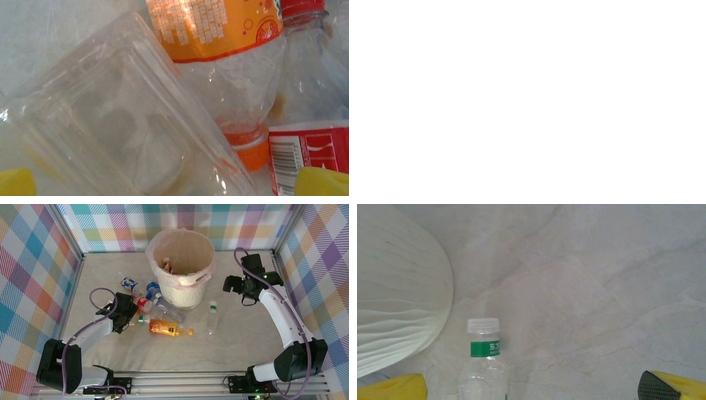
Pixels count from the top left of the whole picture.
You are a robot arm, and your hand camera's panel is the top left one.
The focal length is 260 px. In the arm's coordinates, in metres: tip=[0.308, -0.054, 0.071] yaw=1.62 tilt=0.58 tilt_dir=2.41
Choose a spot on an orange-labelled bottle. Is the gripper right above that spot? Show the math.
Orange-labelled bottle: at (212, 10)
Where the gripper would land: (122, 144)
Offset right in the picture ≈ 0.022 m
Offset up in the picture ≈ 0.062 m
Picture right, in the arm's axes = (cos(yaw), sin(yaw)) = (cos(1.62), sin(1.62)) = (-0.049, 0.999)
Picture up, in the arm's axes = (-sin(yaw), cos(yaw)) = (-0.999, -0.049)
Move = offset right · picture right + offset up · picture up = 0.022 · (-0.049, 0.999) + 0.062 · (-0.999, -0.049) = (-0.063, 0.019) m
New position = tip + move = (0.308, -0.054) + (-0.063, 0.019) = (0.245, -0.035) m
Length of the move = √((-0.063)² + 0.019²) = 0.066 m
Lined up (within 0.02 m)? 0.066 ≥ 0.02, so no
